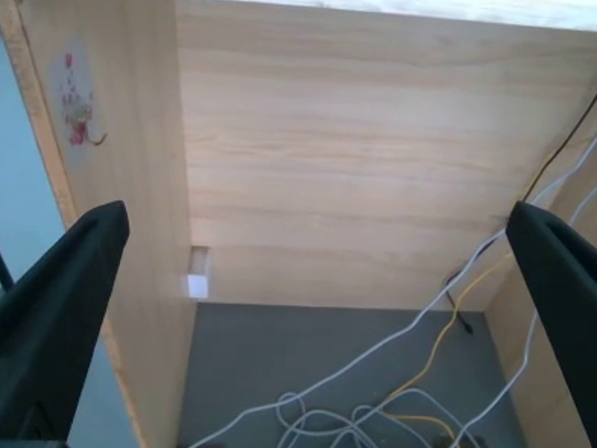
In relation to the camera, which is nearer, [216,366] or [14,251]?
[216,366]

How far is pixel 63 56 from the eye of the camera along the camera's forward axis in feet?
1.089

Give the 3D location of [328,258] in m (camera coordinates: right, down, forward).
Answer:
(0.069, 0.082, 1.176)

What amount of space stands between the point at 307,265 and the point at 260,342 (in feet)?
0.712

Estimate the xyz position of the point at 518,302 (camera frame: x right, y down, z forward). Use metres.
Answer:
(0.504, 0.183, 1.185)

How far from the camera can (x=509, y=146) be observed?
98.1 centimetres

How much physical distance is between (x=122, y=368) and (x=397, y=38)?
2.070 ft

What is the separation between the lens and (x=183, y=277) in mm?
1000

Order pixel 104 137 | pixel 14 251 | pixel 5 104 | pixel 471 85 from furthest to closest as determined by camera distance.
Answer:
pixel 5 104 → pixel 14 251 → pixel 471 85 → pixel 104 137

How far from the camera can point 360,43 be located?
0.823 meters

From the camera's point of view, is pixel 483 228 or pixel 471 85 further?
pixel 483 228

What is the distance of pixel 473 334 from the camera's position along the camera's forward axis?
1.282 metres

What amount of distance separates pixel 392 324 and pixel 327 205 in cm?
40.0

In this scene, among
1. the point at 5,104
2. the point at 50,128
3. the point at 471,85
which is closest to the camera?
the point at 50,128

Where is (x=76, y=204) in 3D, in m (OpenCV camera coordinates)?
(-0.163, -0.014, 0.371)

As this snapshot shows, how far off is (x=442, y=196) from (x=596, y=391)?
0.998m

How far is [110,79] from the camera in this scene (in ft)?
1.445

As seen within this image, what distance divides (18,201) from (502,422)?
144.7 centimetres

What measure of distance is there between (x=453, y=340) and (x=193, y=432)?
653 mm

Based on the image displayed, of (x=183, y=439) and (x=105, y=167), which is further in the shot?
(x=183, y=439)

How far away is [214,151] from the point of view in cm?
95.0

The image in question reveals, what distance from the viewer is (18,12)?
273 mm

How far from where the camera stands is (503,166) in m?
1.014
